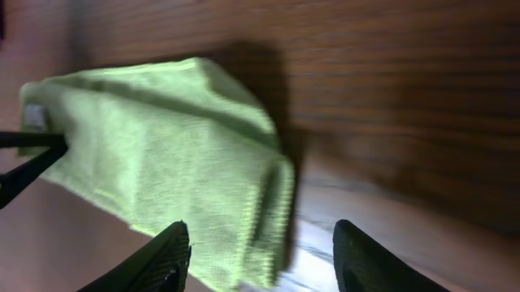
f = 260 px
Would the left arm have the shorter reach to the green cloth near (x=172, y=159), if arms stood at the photo's left and right edges?
Answer:
yes
To nudge the white tag near (x=35, y=109) with the gripper, which way should the gripper head, right or left, from the camera's view?
Answer:
left
